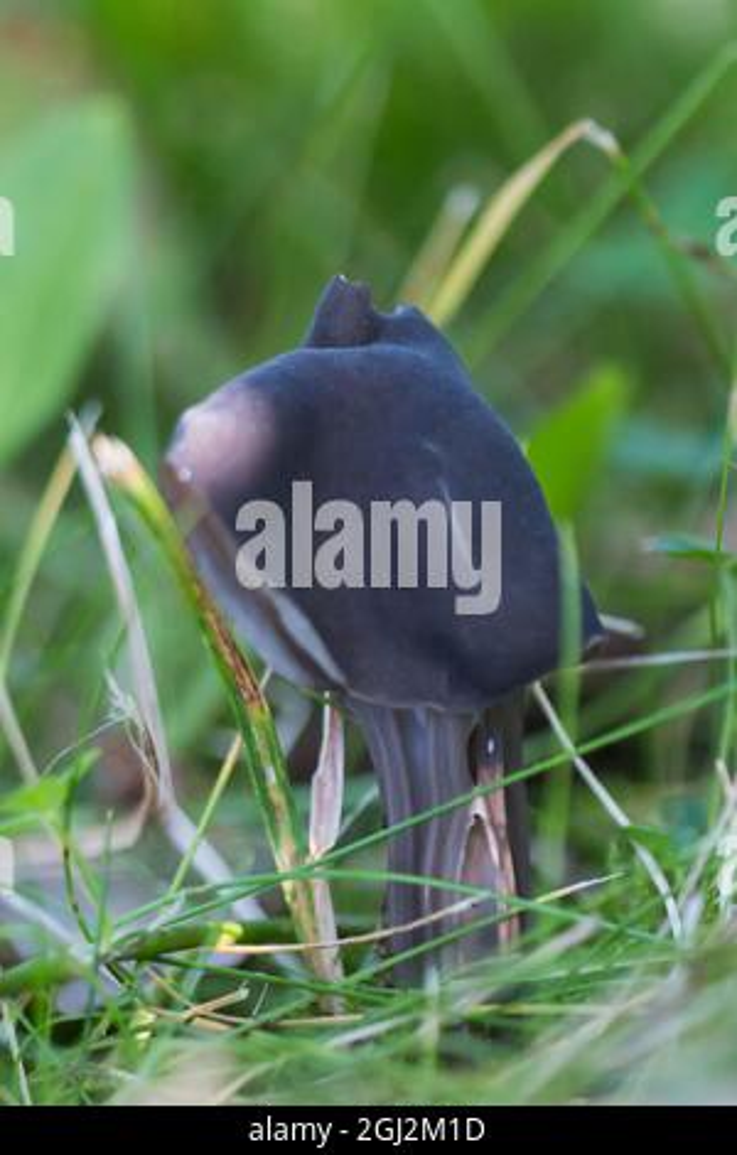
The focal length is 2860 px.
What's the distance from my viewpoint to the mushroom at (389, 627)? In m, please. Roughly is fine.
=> 0.25 metres.
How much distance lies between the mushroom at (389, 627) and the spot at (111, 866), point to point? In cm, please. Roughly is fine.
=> 7 centimetres.
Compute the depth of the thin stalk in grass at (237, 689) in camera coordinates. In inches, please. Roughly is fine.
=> 11 inches.
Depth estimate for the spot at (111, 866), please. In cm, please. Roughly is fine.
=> 31 centimetres.
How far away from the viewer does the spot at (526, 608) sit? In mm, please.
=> 256 millimetres.
